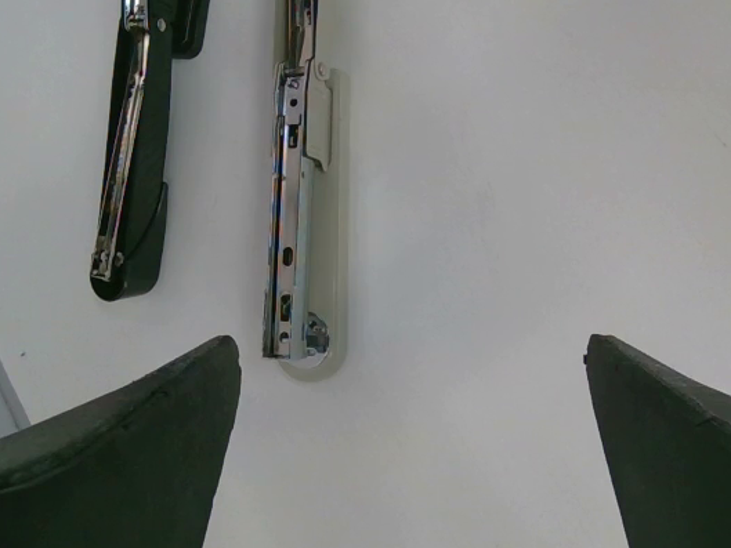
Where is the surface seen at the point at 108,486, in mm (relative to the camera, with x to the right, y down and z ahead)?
(-37, 31, 89)

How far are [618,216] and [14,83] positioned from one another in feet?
1.189

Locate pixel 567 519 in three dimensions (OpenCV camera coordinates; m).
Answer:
(0.088, 0.107, 0.251)

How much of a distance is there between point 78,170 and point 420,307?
224mm

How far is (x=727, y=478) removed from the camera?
0.079 metres

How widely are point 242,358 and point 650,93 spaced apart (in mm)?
232

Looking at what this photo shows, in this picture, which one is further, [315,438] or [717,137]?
[315,438]

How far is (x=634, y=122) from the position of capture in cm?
24.4

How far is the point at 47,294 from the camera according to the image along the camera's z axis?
1.218 feet

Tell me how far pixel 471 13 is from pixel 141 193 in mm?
189

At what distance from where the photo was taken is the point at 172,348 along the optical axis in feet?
1.104

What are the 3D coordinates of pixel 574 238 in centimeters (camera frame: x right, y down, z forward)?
(9.1, -1.6, 25.3)

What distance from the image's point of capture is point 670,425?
0.319 feet

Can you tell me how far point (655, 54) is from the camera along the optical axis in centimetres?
24.1

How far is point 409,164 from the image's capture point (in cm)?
28.4

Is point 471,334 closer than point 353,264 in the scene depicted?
Yes

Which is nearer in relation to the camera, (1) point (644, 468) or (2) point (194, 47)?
(1) point (644, 468)

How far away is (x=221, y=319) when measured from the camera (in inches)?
12.74

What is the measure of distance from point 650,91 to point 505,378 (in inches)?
5.46

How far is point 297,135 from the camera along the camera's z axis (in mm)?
274

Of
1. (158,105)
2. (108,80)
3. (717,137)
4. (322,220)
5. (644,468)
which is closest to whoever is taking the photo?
(644,468)

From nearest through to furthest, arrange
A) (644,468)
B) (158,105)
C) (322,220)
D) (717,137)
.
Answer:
(644,468) < (717,137) < (322,220) < (158,105)

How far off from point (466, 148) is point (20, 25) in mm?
295
